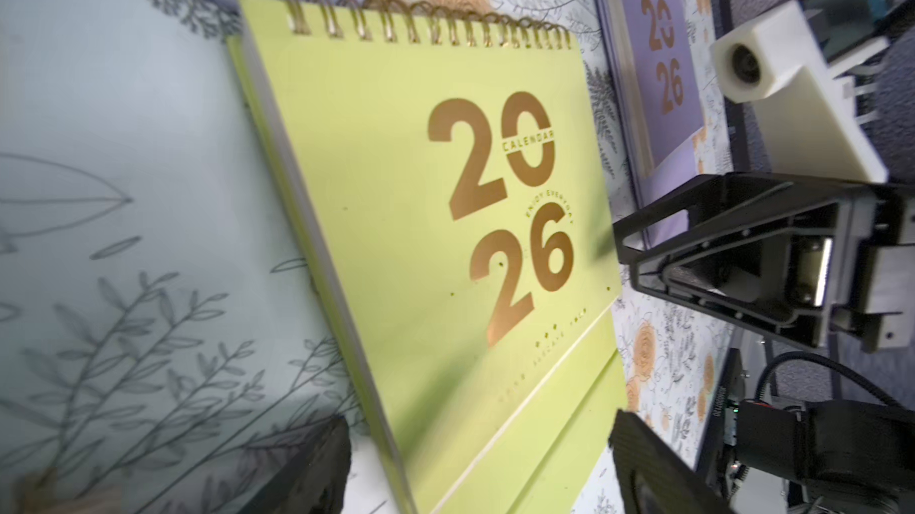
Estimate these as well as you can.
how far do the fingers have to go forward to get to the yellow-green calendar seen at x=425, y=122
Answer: 44 millimeters
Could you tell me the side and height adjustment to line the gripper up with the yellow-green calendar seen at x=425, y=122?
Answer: Left by 16 millimeters / up by 71 millimeters
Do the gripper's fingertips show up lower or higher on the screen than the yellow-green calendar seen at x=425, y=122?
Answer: Lower
